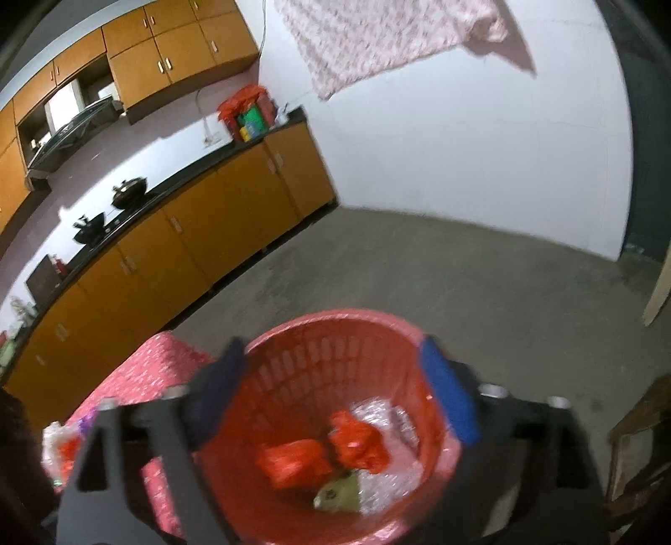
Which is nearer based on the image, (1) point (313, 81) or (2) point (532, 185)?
(2) point (532, 185)

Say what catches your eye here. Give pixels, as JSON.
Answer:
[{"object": "greenish scrap", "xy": [340, 495]}]

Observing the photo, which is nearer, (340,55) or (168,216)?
(340,55)

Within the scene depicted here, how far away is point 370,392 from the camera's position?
1.120 ft

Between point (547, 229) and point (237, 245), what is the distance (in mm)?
1756

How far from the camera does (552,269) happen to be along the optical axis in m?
0.73

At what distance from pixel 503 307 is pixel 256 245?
149.6 cm

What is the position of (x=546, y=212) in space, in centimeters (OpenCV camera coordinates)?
(89.9, -25.9, 79.6)

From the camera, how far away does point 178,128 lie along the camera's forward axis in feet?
5.09

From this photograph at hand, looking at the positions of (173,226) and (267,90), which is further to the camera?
(267,90)

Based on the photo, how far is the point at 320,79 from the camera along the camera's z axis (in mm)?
1260

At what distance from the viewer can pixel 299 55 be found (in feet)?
3.98

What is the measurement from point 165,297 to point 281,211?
0.98 metres

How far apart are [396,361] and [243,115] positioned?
2086 mm

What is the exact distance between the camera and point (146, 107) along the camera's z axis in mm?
1201

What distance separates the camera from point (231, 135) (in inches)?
69.30

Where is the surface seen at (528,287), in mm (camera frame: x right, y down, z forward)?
(701, 52, 737)

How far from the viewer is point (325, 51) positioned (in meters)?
1.08
